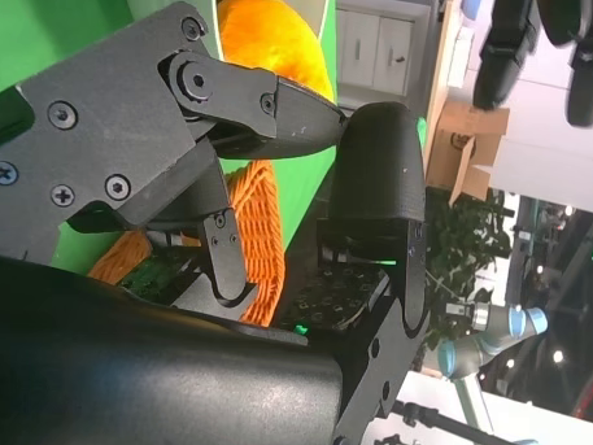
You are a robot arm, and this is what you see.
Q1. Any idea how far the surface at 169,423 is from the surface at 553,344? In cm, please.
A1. roughly 565 centimetres

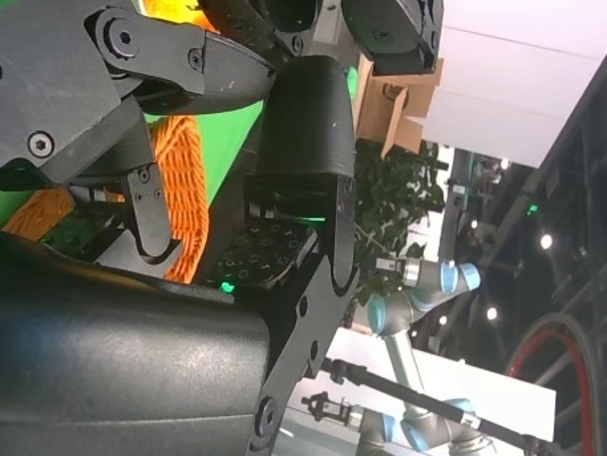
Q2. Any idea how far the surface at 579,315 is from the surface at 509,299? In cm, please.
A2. roughly 82 centimetres

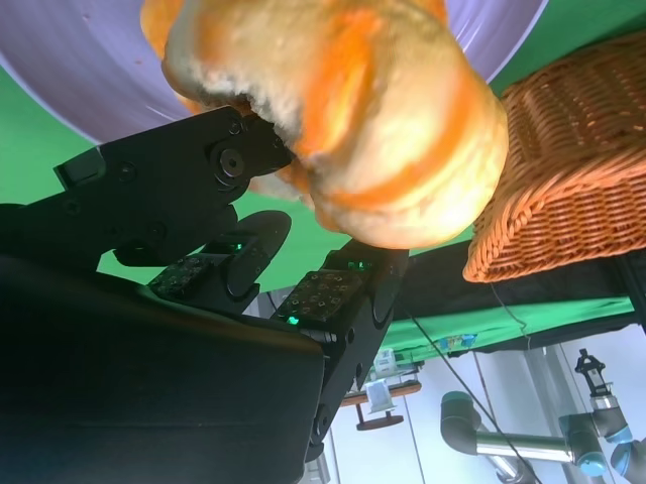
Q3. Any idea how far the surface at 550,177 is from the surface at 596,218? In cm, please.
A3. roughly 19 centimetres

